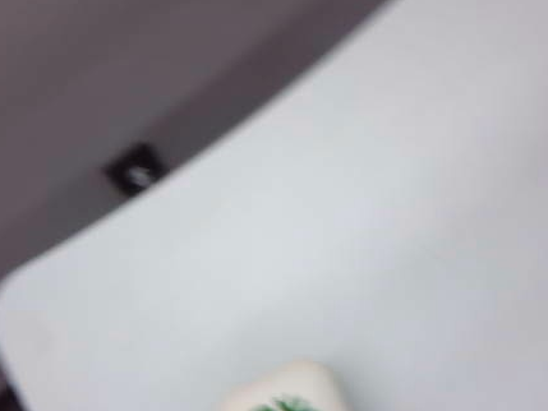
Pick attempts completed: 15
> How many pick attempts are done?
15 pick attempts have been completed.
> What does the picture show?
A blurry view of a white surface with a rounded cream object bearing a green design at the bottom edge, and a small dark fitting against a grey background.
> What's nearer the camera in this picture, point (348, 350) or point (193, 190)?
Between point (348, 350) and point (193, 190), the one that comes first in depth is point (348, 350).
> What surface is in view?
It is a smooth, plain white surface, like a tabletop.
> Who is nearer to the camera, the table at (418, 252) or the small dark fitting at (133, 174)?
Out of the table at (418, 252) and the small dark fitting at (133, 174), closest to the camera is the table.
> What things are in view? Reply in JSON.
["white surface", "cream object with a green design", "small dark fitting", "grey background"]
